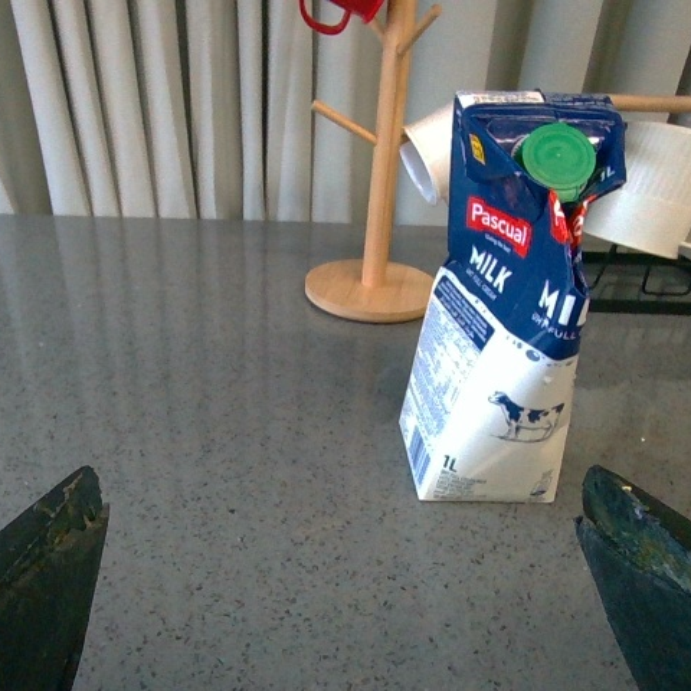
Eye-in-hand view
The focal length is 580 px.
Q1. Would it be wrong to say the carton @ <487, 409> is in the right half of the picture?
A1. no

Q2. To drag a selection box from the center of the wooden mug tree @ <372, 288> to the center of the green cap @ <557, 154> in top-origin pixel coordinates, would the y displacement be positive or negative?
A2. negative

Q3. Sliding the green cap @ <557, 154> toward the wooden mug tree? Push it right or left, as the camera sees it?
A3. left

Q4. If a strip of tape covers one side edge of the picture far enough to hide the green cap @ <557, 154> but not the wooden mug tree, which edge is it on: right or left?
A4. right

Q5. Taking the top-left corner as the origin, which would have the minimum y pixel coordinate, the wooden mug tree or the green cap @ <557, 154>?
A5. the green cap

